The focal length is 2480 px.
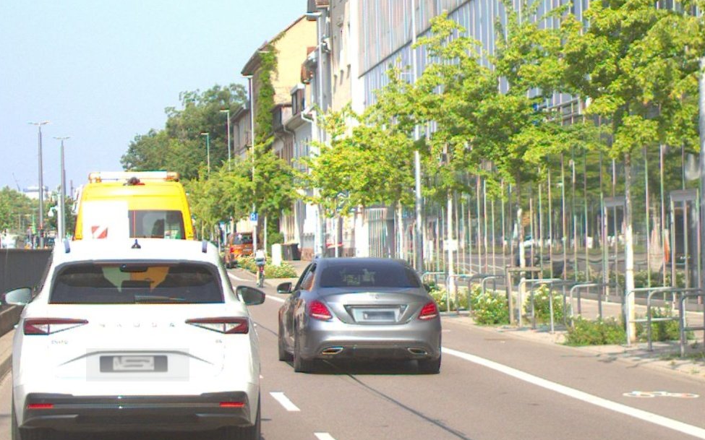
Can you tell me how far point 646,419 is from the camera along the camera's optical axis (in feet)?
79.9

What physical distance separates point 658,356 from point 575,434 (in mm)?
14150

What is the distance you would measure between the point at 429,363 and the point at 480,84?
30412mm

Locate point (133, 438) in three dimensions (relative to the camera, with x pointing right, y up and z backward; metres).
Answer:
(-1.51, -1.49, -17.01)

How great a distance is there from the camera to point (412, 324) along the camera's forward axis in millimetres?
29239

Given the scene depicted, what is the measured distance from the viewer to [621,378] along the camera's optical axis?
31.6m

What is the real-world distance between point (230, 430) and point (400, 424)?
635cm

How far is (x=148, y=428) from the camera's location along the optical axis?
17.0 m

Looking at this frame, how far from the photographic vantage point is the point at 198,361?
1706 cm

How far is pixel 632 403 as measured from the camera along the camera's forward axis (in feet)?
88.9

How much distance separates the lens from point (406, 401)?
27328mm

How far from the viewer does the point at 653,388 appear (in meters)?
30.2

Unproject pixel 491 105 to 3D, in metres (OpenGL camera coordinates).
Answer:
(2.71, 2.24, -48.48)

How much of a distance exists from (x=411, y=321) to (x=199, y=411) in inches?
491

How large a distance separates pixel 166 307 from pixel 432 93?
41792 mm

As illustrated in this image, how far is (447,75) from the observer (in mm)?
58646

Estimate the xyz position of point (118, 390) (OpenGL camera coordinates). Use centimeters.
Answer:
(-163, -118, -1721)
